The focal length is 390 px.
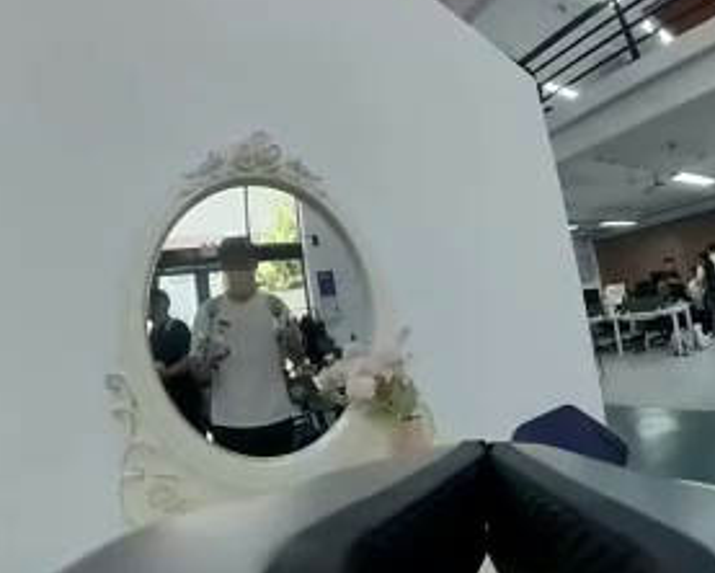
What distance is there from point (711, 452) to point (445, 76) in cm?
266.4

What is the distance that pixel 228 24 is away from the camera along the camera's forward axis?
0.844 m

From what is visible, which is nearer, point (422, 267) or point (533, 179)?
point (422, 267)

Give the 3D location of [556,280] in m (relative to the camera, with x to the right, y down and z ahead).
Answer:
(0.655, -0.017, 1.180)

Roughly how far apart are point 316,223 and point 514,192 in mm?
668

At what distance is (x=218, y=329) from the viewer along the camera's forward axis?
31.70 inches

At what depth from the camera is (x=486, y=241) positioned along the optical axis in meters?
1.074

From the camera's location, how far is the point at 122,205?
2.394 feet

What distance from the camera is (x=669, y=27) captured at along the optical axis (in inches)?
78.80

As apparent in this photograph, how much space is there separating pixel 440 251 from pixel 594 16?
137.84 inches

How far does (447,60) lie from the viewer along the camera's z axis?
1117 millimetres

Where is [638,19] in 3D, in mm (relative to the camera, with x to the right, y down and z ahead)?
(2192, -2284, 2244)

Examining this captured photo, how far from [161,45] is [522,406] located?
130.2cm

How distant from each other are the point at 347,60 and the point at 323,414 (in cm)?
87.3

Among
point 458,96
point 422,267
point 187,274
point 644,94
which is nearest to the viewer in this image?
point 187,274

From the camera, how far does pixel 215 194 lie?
2.661 feet

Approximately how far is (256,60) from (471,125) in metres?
0.646

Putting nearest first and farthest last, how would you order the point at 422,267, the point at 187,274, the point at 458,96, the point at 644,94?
the point at 187,274, the point at 422,267, the point at 458,96, the point at 644,94

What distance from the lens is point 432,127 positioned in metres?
1.046

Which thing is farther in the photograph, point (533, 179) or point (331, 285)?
point (533, 179)

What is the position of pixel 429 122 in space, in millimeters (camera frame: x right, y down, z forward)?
(189, -470, 1047)

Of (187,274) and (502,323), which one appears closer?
(187,274)

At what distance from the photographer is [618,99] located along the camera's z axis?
100.46 inches
